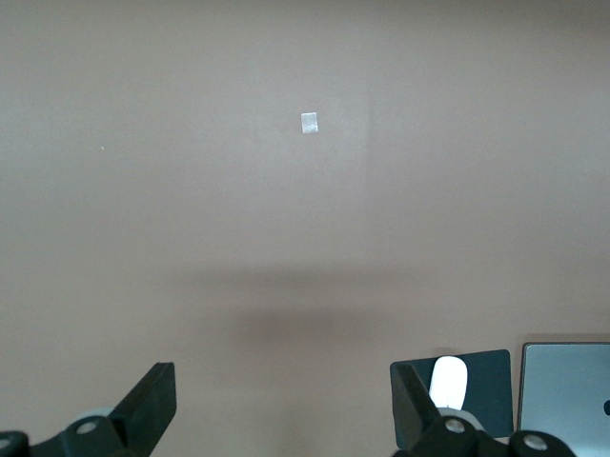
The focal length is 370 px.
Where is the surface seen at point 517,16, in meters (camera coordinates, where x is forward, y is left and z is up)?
(0.558, -0.319, 0.330)

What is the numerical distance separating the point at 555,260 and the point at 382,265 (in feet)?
0.94

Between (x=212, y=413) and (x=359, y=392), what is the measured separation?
25.9cm

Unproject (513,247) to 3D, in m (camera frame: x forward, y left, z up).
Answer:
(0.605, -0.338, -0.024)

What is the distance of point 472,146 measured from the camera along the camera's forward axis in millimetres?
584

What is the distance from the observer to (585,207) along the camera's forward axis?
0.60 meters

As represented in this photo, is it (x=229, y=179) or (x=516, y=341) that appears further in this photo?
(x=516, y=341)

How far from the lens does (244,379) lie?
630 millimetres

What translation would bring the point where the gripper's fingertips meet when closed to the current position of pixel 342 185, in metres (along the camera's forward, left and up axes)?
(0.426, -0.066, 0.138)

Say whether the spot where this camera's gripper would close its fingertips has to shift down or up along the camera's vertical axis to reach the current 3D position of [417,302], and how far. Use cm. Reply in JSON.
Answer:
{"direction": "down", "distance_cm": 5.4}

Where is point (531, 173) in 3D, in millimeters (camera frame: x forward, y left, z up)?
(590, -359, 95)

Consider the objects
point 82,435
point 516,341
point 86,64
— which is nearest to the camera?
point 82,435

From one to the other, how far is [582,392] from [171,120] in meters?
0.82

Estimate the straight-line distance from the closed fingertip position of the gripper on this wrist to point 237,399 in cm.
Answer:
53.3

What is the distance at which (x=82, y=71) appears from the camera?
565mm

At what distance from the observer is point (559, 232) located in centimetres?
60.2

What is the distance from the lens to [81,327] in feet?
2.02

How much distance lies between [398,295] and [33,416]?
26.03 inches

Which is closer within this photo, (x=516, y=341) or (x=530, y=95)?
(x=530, y=95)

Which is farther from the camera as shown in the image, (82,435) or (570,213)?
(570,213)

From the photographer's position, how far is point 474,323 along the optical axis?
621mm

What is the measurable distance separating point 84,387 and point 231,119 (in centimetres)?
52.0

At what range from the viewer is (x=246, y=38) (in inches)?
22.05

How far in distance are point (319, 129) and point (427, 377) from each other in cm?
45.2

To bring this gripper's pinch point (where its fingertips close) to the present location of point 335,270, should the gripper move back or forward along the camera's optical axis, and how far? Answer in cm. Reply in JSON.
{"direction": "forward", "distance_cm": 44.3}

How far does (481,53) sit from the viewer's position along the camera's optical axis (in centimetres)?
56.5

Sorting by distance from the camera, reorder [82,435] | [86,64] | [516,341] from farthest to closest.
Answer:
[516,341], [86,64], [82,435]
